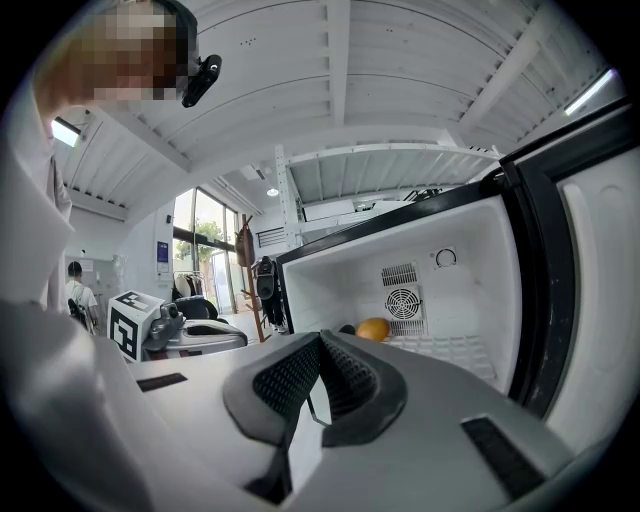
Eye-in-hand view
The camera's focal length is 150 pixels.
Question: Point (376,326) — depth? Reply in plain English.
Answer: From the lens, point (376,326) is about 330 mm away.

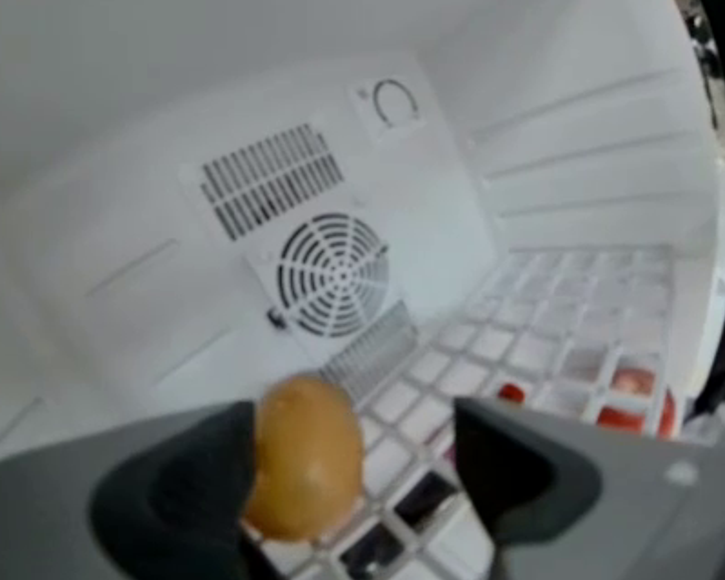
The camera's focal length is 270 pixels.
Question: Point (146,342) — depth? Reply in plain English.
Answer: From the lens, point (146,342) is about 123 mm away.

